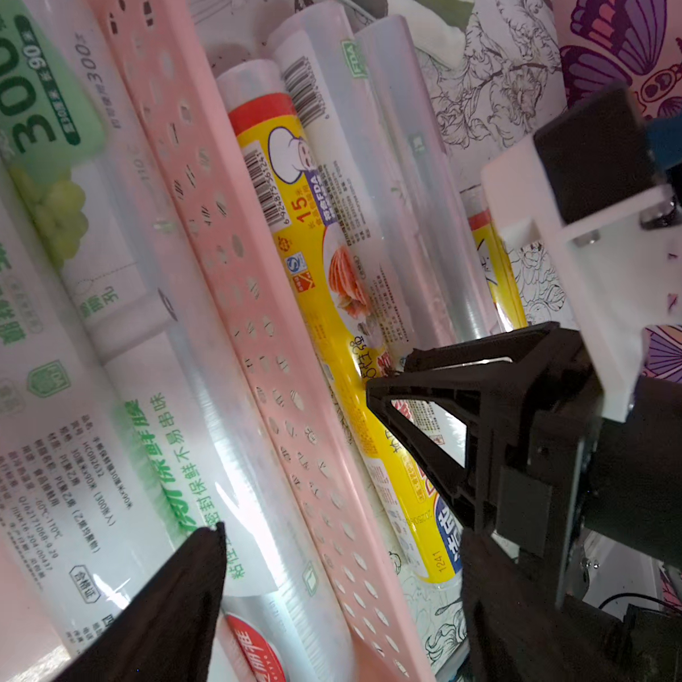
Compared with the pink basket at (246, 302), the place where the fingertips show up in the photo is lower.
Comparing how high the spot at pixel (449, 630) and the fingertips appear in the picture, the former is lower.
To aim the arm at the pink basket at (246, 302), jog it 4cm left and 3cm up.
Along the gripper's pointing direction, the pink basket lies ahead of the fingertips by 7cm.
